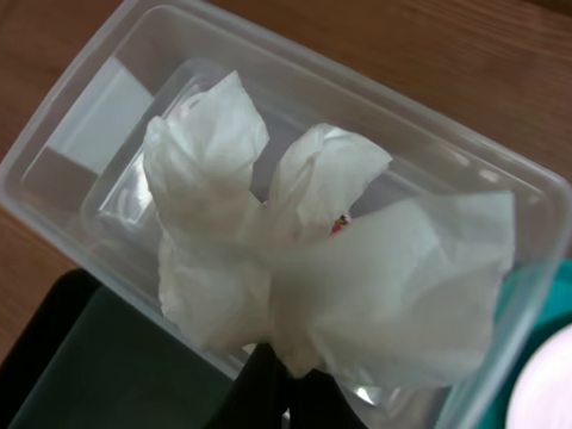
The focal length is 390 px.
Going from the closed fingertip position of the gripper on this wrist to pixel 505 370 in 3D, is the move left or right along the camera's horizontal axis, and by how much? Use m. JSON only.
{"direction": "right", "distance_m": 0.110}

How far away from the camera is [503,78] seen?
33.2cm

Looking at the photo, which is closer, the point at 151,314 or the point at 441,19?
the point at 151,314

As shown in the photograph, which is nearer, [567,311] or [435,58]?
[567,311]

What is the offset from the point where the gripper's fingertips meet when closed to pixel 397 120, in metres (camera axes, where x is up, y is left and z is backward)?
(0.094, -0.072, -0.153)

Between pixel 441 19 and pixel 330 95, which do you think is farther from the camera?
pixel 441 19

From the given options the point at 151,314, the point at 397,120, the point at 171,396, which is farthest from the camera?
the point at 171,396

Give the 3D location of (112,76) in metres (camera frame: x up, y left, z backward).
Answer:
(0.102, 0.128, -0.285)

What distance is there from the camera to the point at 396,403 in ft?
0.926

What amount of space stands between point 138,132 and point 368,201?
0.679 ft

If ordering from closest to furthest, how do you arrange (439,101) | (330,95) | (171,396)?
(330,95)
(171,396)
(439,101)

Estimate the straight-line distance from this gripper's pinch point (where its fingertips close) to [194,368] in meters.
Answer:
0.242

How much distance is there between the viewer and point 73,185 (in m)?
0.307

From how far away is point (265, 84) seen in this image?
0.332 metres

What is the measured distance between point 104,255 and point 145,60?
16.7cm

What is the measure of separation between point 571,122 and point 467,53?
104 millimetres

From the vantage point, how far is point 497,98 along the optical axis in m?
0.330

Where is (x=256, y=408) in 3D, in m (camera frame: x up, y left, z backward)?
(-0.030, 0.005, -0.060)

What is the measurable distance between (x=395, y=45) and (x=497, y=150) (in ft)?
0.601

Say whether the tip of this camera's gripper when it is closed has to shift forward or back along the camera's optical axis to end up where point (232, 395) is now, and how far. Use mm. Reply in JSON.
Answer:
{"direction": "back", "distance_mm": 31}

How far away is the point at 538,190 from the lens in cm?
21.2

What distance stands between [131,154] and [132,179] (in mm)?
22

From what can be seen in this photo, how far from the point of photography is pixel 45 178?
27.9cm

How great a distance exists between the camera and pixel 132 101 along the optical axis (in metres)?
0.316

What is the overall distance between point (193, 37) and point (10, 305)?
0.928ft

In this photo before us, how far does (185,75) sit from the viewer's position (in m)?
0.357

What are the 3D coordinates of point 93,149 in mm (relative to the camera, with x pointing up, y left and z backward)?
(51, 151, -302)
